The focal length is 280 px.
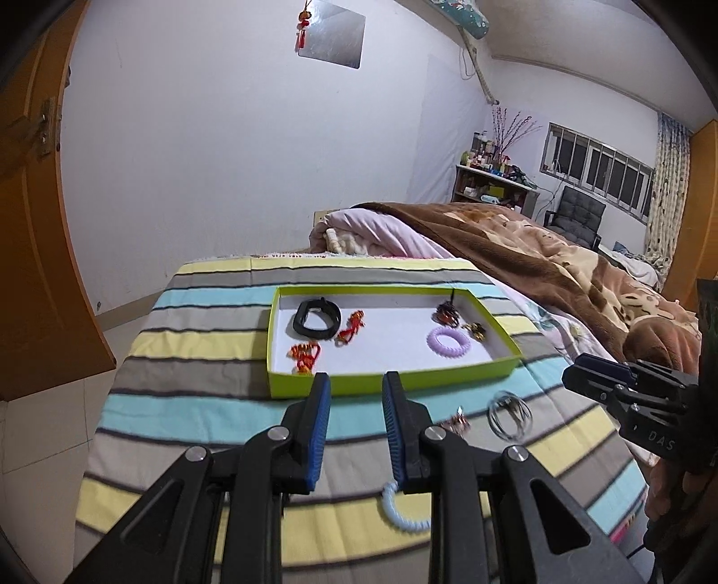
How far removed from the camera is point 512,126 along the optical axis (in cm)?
189.8

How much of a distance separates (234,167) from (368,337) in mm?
1113

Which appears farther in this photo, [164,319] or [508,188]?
[508,188]

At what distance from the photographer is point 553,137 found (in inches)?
66.41

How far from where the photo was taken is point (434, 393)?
0.26 meters

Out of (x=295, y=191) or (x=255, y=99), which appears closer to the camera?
(x=255, y=99)

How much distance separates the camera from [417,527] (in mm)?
147

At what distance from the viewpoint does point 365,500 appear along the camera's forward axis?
169 mm

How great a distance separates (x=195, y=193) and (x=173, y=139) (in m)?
0.27

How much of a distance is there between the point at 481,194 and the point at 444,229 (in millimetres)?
1911

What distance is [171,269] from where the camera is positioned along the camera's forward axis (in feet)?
3.50

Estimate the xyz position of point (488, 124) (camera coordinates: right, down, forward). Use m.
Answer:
(1.317, -1.828, 2.047)

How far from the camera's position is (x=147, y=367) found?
23.1 cm

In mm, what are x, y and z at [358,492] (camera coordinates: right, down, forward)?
(3, 137, 174)

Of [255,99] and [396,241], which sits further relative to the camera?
[255,99]

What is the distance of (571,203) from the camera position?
5.614 ft

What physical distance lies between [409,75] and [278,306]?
1854 mm

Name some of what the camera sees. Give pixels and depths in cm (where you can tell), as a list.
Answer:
- chair [574, 215]: 171.0 cm
- light-blue coil tie [404, 512]
- black band [315, 318]
- rhinestone clip [456, 422]: 23.0 cm
- lime-green tray [357, 385]: 24.0 cm
- purple coil tie [448, 341]
